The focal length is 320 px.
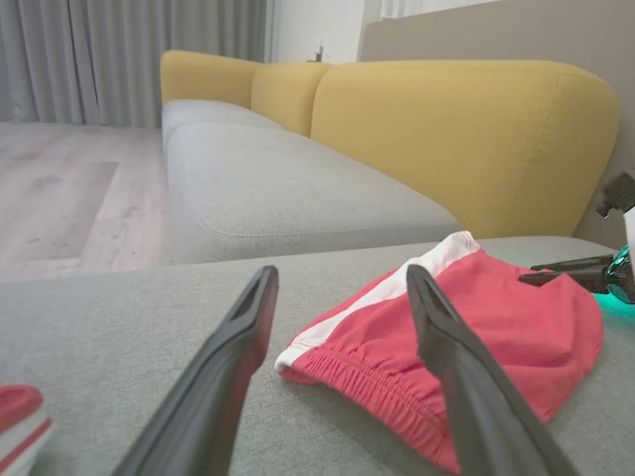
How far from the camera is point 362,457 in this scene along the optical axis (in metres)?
0.153

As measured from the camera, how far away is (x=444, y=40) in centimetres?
119.1

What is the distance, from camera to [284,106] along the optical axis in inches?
71.58

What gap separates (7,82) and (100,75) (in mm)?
677

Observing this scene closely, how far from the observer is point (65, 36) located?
8.843 ft

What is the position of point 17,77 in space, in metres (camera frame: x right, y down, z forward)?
(-2.416, -1.300, 2.684)

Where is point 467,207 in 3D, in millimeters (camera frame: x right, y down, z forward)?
(352, -73, 739)

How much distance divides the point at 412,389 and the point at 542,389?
0.089m

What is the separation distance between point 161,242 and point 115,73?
2.591 m

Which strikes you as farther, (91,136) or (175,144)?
(91,136)

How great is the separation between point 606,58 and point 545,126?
34.7cm

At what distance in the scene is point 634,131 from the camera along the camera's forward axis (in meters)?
0.672

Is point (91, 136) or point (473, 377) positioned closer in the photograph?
point (473, 377)

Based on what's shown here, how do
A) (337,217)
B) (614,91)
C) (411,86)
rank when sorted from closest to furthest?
(337,217) < (614,91) < (411,86)

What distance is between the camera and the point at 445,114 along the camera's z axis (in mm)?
797

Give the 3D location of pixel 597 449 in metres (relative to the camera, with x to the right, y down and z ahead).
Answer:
(0.162, 0.122, 0.163)

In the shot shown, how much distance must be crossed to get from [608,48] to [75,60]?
140.75 inches

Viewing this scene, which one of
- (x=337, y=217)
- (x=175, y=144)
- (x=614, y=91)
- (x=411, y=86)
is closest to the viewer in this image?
(x=337, y=217)

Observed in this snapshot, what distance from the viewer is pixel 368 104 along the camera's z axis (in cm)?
112.3

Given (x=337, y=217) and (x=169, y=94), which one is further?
(x=169, y=94)

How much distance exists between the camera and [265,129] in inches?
54.13

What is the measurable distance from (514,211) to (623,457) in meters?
0.593

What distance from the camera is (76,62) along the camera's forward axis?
9.213 feet
